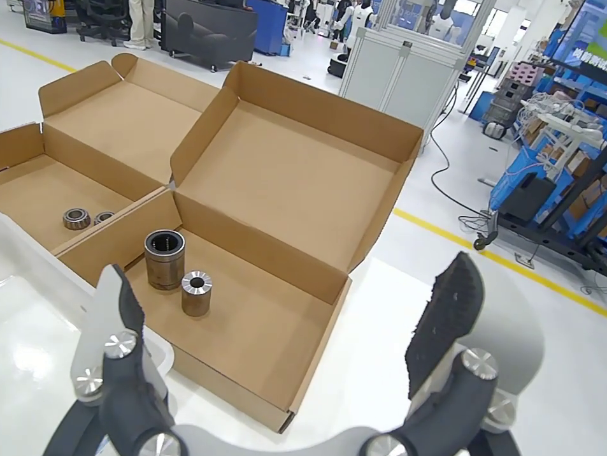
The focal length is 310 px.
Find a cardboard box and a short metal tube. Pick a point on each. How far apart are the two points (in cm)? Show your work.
Cardboard box: at (290, 176), depth ≈ 48.4 cm
Short metal tube: at (165, 243), depth ≈ 41.5 cm
Offset in the image plane ≈ 20.1 cm
Depth offset = 48.4 - 41.5 = 6.9 cm
Total distance = √(offset in the image plane² + depth offset²) = √(20.1² + 6.9²) = 21.3 cm
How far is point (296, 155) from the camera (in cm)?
49.5
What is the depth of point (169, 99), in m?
0.634
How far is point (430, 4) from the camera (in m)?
2.782
